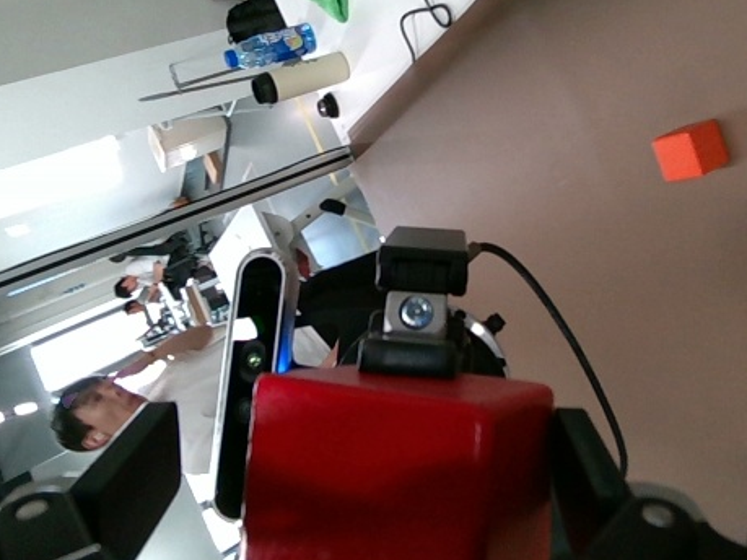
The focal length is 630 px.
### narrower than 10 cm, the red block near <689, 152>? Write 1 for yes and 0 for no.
1

